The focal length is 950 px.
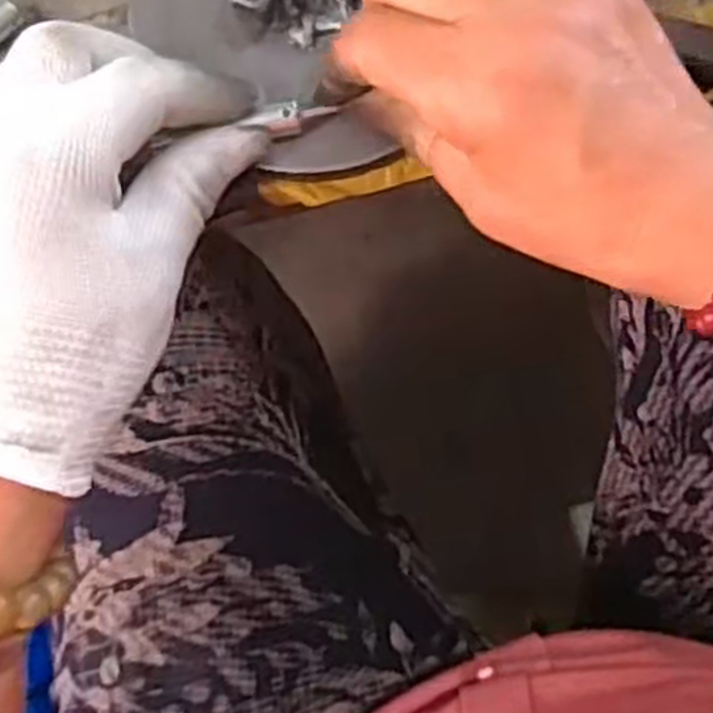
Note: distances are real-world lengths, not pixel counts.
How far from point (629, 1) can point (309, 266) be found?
2.222 feet

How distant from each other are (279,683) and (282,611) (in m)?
0.029

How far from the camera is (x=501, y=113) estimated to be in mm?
246

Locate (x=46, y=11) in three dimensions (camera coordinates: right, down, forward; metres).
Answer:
(-0.113, -0.128, 0.348)

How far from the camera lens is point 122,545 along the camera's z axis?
432 millimetres

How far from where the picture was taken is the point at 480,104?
248mm

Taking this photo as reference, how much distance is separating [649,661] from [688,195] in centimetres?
24.6

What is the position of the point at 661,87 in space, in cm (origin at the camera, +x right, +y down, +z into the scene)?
(8.9, -7.9, 26.1)

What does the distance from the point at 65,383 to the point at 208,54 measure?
5.03 inches

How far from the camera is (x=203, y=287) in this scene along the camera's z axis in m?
0.441

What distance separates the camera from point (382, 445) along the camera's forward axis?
0.965 meters

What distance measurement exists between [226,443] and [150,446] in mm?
32

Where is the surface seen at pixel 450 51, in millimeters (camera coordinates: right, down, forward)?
(26, -84, 250)

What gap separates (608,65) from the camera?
0.831 feet

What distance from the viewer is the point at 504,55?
9.65 inches

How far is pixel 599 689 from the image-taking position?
414 millimetres

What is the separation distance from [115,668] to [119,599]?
0.031 meters

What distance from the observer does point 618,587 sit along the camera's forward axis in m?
0.511
